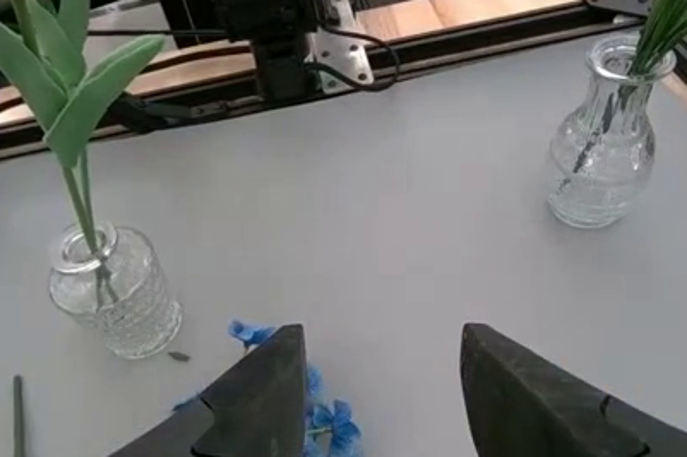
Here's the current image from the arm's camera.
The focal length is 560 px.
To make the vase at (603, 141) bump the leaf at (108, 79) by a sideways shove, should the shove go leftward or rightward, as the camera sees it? leftward
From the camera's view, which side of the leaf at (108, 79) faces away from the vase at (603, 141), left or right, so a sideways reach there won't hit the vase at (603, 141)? left
